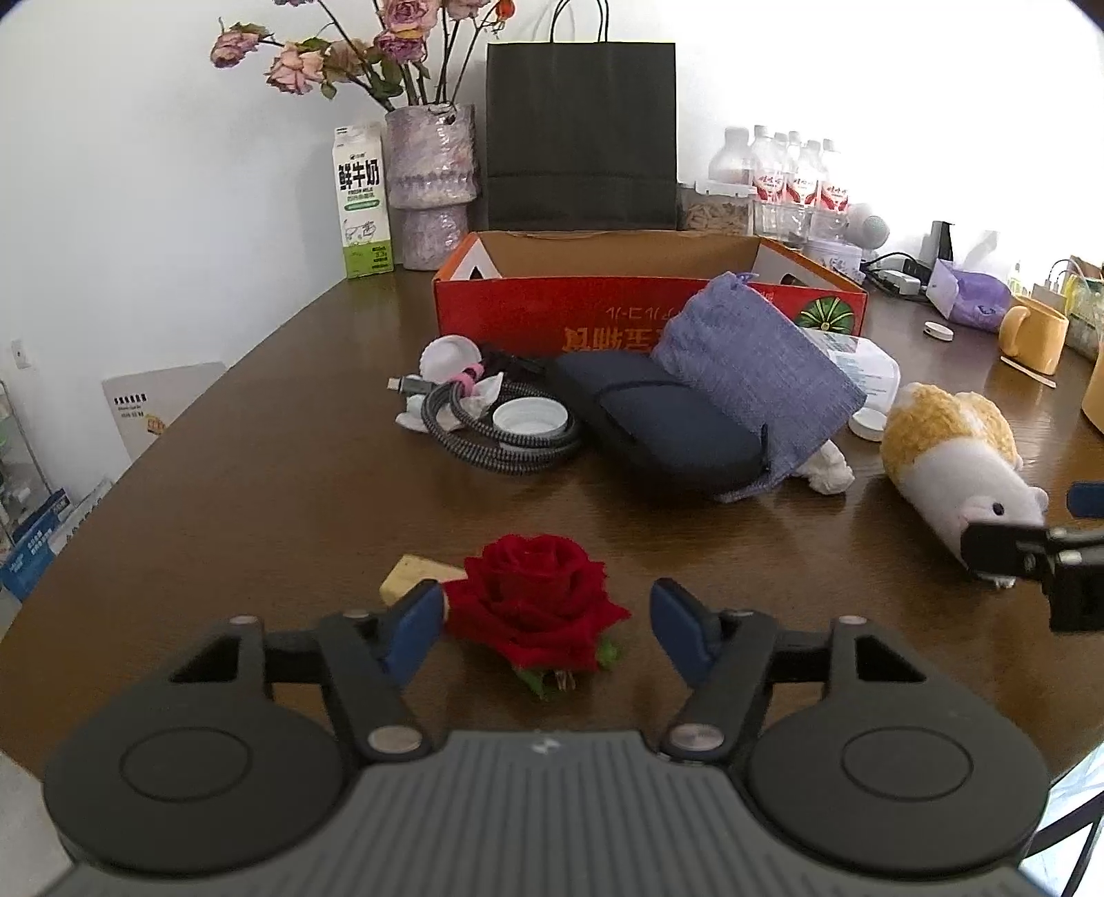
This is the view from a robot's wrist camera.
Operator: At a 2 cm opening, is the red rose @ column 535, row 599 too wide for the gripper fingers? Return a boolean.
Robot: True
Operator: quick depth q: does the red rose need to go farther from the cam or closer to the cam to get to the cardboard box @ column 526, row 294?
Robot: Farther.
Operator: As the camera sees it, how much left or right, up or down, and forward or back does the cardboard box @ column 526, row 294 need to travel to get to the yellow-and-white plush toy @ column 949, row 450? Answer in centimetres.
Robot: Right by 20.7 cm, down by 10.7 cm and back by 14.2 cm.
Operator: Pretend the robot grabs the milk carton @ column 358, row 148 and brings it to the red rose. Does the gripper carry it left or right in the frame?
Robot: Right.
